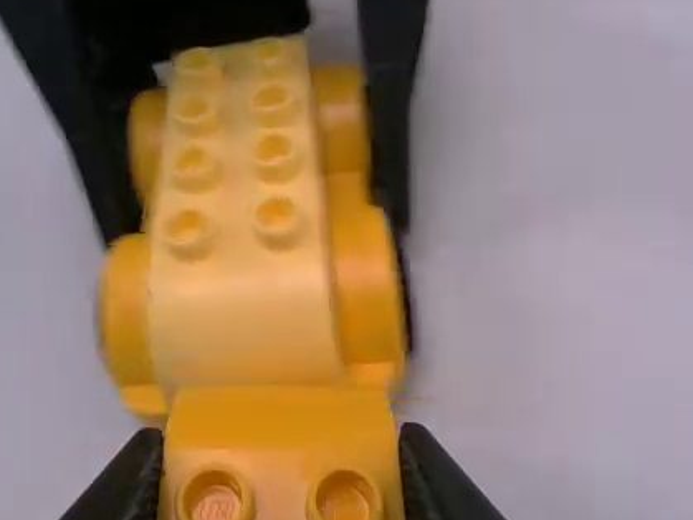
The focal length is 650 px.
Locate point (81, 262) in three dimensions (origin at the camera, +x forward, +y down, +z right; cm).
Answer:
(16.4, 0.1, -6.9)

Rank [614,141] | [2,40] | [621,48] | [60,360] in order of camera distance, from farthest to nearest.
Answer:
[2,40]
[621,48]
[614,141]
[60,360]

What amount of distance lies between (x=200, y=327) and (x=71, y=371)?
0.166 feet

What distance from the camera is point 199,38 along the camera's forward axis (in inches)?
6.96

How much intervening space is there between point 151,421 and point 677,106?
6.32 inches

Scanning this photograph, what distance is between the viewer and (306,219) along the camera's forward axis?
118 mm

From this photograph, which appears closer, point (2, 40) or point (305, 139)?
point (305, 139)

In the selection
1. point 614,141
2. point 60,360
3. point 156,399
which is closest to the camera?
point 156,399

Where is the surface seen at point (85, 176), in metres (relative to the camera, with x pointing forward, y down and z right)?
(0.141, -0.019, -0.059)

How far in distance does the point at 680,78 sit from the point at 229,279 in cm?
15.1

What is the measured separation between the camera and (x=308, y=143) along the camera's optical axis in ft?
0.420

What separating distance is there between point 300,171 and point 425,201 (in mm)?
54

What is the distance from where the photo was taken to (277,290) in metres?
0.113

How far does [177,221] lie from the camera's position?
119 millimetres

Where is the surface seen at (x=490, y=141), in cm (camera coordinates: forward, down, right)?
(18.2, -3.3, 3.9)

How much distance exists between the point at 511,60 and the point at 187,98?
11.1 cm

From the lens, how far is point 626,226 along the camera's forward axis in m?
0.162

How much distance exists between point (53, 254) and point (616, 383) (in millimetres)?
138

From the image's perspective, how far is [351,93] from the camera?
142 mm

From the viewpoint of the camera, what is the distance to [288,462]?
0.287ft

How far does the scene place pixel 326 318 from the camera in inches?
4.49

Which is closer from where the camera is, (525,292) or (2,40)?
(525,292)

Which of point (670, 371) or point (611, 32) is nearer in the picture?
point (670, 371)
